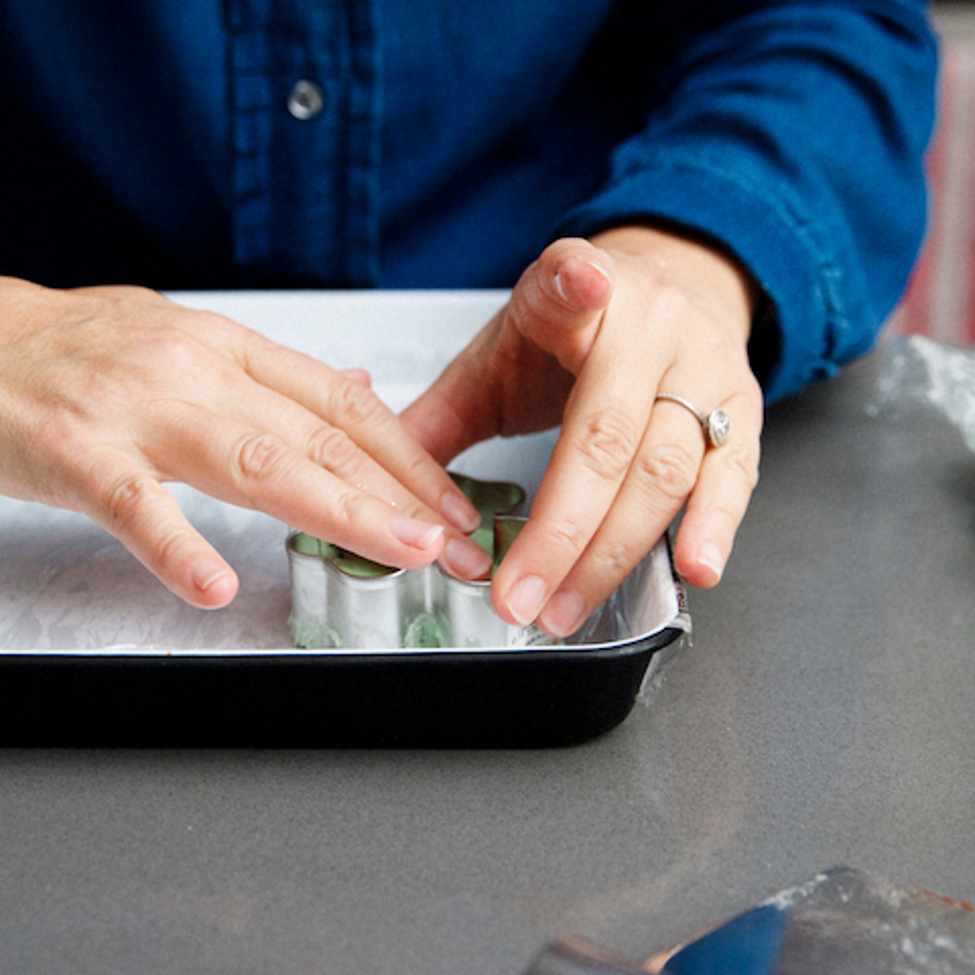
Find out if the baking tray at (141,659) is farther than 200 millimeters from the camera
Yes
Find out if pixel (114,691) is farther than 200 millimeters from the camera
Yes
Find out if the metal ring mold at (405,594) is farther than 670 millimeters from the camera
No
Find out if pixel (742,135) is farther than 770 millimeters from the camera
No
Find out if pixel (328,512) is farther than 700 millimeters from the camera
No
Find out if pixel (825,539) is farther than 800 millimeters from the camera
No
